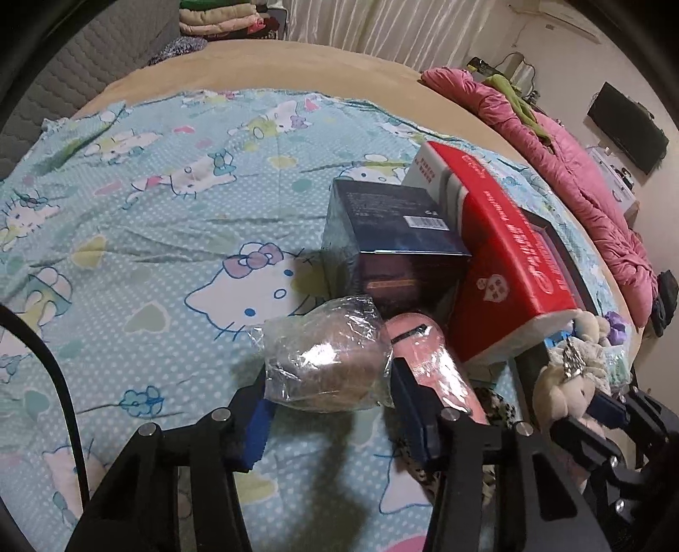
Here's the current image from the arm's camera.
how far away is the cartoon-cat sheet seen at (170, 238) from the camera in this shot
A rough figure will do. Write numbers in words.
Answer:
seventeen centimetres
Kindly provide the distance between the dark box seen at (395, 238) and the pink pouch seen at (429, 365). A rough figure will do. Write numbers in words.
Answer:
eight centimetres
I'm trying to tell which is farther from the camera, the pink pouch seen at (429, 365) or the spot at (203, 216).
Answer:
the spot at (203, 216)
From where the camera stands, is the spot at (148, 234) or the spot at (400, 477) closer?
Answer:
the spot at (400, 477)
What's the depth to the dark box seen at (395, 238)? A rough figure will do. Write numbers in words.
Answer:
fourteen centimetres
